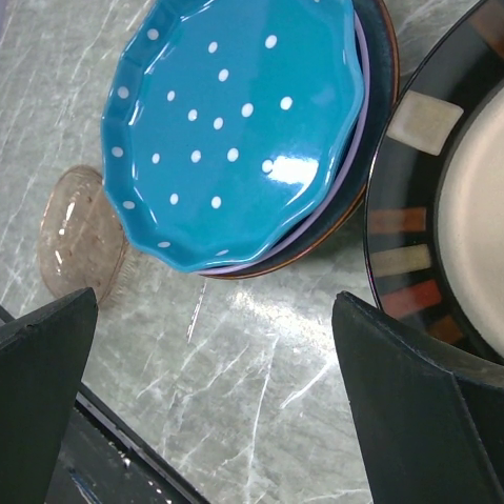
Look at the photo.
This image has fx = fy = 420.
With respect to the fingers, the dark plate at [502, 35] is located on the right.
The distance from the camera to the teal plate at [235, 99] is 258 mm.
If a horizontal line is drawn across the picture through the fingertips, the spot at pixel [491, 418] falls below it.
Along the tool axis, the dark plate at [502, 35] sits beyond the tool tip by 102 mm.
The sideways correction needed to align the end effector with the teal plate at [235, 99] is 10 mm to the right.
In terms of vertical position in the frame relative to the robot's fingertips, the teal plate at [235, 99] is further up.
